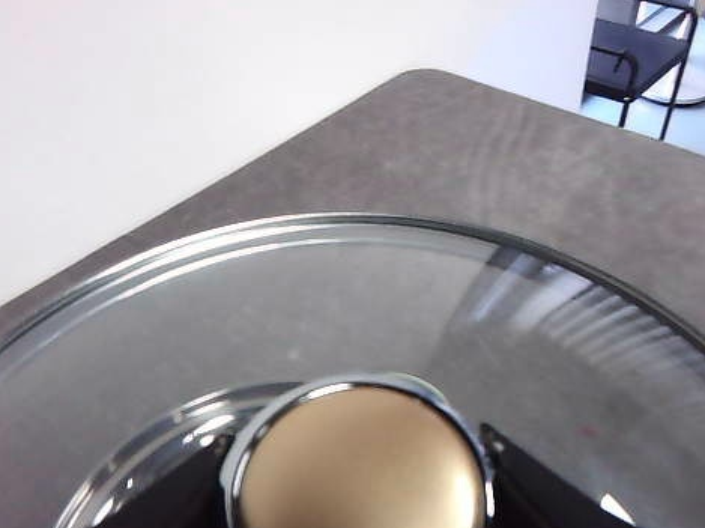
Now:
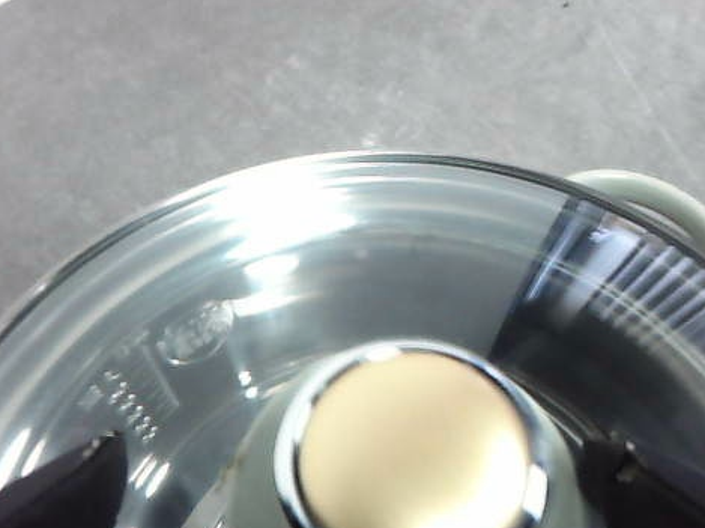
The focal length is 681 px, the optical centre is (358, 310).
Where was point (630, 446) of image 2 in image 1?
on the gripper
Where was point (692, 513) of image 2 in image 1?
on the gripper
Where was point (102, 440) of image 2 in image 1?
on the gripper
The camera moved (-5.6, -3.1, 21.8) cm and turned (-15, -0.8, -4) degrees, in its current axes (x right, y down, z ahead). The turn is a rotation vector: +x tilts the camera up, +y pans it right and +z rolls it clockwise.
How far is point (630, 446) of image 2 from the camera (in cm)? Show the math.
Same point in image 1: it moves with the camera, so can't triangulate
Depth by eye ≈ 11.8 cm
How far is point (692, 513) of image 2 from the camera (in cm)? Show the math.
Same point in image 1: it moves with the camera, so can't triangulate
Depth by eye ≈ 9.8 cm
